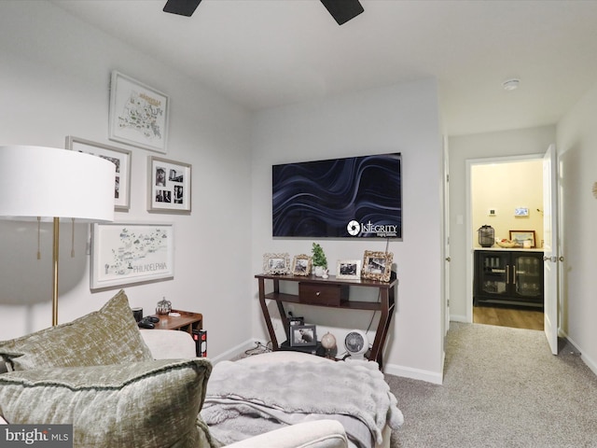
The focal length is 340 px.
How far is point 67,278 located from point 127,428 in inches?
66.3

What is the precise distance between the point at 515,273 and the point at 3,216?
5.75 metres

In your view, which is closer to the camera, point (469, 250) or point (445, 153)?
point (445, 153)

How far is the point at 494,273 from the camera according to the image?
16.7 feet

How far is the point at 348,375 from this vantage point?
4.85 feet

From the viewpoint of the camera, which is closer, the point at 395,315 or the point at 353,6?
the point at 353,6

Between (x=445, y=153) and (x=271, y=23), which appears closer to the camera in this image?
(x=271, y=23)

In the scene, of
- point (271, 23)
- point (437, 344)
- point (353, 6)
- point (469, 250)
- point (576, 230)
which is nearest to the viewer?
point (353, 6)

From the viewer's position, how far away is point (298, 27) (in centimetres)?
206

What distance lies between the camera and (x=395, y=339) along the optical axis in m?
2.90

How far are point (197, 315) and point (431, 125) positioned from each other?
2307mm

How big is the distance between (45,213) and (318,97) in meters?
2.50

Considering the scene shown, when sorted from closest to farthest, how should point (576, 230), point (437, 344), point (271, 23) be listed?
point (271, 23)
point (437, 344)
point (576, 230)

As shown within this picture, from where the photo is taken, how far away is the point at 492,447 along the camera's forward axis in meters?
1.88

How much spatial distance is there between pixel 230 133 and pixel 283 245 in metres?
1.19

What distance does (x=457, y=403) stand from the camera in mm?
2350

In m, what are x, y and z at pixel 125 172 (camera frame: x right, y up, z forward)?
(-1.14, 0.34, 2.21)

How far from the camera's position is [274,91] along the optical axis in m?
3.02

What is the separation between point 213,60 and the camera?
97.2 inches

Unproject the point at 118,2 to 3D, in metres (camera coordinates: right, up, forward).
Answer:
(-0.98, 1.21, 1.84)

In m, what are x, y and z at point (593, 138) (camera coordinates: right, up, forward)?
(2.49, 0.72, 2.83)

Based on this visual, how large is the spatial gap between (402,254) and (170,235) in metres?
1.88

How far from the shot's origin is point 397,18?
197 centimetres
